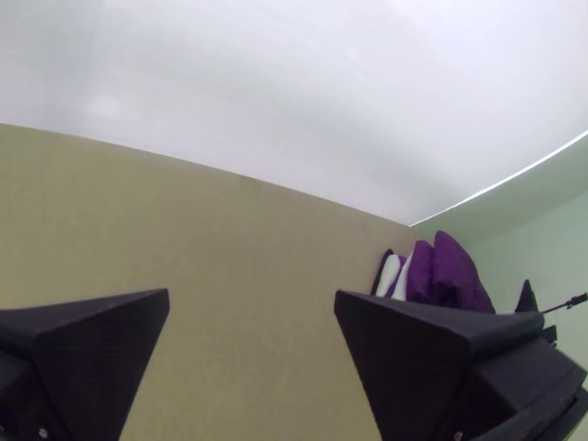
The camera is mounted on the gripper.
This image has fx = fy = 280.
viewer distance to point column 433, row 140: 0.64 m
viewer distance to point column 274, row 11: 0.32 m
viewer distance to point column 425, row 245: 0.59 m
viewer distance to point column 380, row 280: 0.59 m
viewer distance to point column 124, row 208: 0.33 m
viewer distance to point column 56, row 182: 0.27 m
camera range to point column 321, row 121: 0.55 m
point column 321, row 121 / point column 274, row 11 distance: 0.26 m
